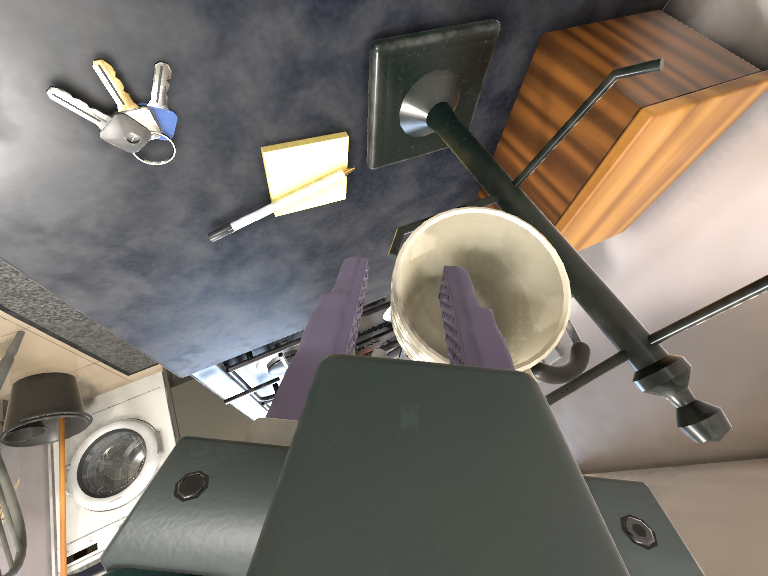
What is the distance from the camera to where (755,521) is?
320 mm

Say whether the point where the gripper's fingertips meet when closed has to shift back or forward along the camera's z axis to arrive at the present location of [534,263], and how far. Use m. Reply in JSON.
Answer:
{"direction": "forward", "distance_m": 0.024}

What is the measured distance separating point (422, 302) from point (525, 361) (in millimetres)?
106

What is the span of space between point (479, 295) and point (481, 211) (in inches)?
3.40

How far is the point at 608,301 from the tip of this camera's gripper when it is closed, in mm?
127

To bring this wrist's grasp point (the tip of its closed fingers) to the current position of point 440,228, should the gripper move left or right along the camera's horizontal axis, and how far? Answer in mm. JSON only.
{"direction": "right", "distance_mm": 21}

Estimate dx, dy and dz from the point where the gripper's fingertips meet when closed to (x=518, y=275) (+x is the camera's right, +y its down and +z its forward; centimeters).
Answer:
(7.0, -0.3, 4.3)

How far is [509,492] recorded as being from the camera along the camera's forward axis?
0.111 ft

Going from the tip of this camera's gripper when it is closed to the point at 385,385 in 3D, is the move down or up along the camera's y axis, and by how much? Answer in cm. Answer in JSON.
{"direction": "down", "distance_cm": 1.7}

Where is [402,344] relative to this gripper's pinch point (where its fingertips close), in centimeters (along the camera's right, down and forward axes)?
(0.1, 3.7, 3.1)

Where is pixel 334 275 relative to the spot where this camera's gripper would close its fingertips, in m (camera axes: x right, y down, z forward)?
(-0.077, -0.012, 0.314)

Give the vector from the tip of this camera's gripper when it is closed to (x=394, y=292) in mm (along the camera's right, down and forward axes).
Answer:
(-5, 7, 0)

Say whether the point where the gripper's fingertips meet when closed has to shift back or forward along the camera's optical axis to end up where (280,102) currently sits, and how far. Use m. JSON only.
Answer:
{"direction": "forward", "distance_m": 0.089}

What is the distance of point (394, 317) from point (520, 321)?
8.6 cm

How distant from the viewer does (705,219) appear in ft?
1.273

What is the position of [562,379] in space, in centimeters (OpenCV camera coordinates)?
(22.2, 11.4, 44.4)

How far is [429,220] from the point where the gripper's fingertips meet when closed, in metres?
0.034

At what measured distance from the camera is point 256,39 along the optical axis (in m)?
0.219

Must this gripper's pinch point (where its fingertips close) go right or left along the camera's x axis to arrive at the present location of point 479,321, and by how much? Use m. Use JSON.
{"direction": "right", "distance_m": 0.023}

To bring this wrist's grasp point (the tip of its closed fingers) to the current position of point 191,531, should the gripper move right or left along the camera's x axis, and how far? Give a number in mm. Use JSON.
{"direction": "left", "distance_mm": 36}
